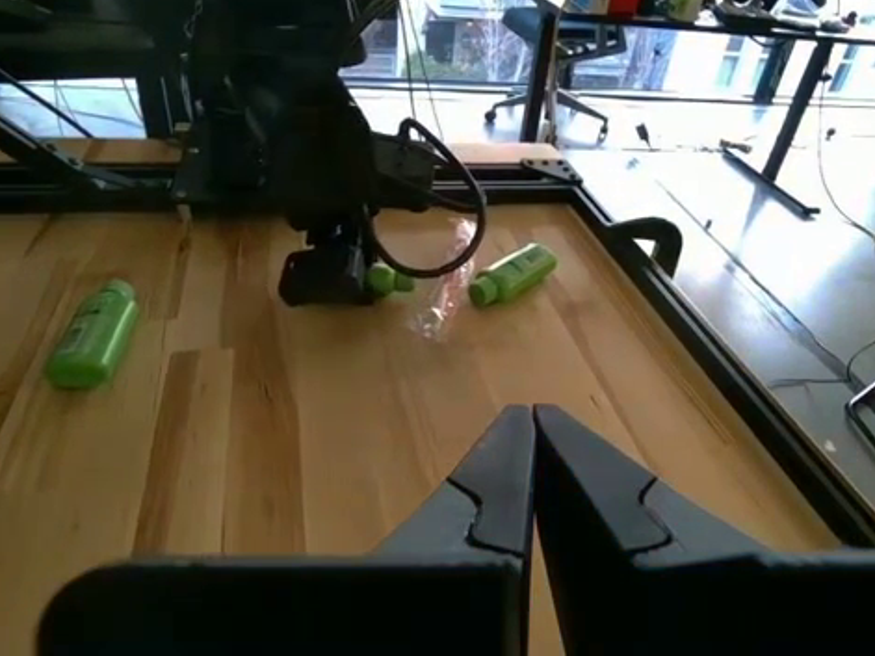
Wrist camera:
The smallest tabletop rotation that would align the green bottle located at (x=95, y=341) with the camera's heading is 4 deg.
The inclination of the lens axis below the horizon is 38 deg.
